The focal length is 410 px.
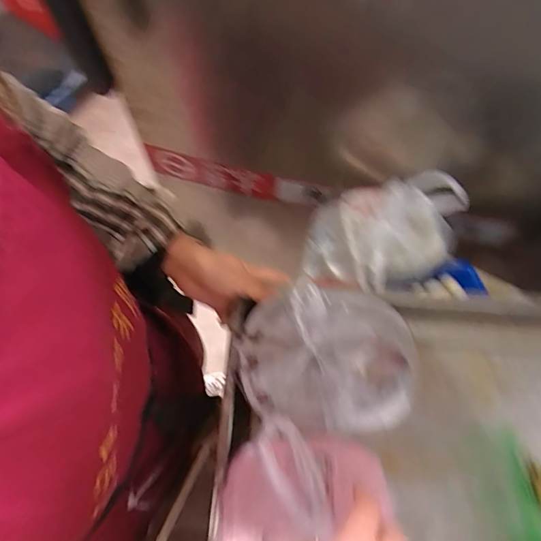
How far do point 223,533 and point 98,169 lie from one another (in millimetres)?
356

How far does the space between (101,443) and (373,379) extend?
24.1cm

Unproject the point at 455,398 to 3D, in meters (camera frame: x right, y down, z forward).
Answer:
(0.198, 0.137, 0.439)

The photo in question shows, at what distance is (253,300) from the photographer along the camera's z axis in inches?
17.30

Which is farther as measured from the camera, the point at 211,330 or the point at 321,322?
the point at 211,330

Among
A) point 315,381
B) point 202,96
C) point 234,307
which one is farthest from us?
point 202,96

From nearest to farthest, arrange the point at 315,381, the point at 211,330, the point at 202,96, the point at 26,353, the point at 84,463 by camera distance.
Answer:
the point at 26,353 → the point at 84,463 → the point at 315,381 → the point at 202,96 → the point at 211,330

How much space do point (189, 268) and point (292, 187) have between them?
0.319m

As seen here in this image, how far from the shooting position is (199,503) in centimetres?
48.0

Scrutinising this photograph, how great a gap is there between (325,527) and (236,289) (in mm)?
226

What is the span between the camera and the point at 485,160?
676 mm

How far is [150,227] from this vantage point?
0.407 metres

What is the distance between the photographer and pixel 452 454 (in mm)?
416

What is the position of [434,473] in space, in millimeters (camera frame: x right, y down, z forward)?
(163, 202, 408)

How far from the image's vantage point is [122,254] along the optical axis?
1.357 feet

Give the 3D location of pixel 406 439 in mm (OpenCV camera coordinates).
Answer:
(134, 167, 404)

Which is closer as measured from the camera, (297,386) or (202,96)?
(297,386)

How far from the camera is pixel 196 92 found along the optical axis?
55.3 centimetres

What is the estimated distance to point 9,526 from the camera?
0.677 ft

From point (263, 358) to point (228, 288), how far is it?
0.263 feet

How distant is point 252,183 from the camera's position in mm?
679

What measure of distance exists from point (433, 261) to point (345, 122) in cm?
35.5

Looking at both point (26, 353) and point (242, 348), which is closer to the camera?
point (26, 353)
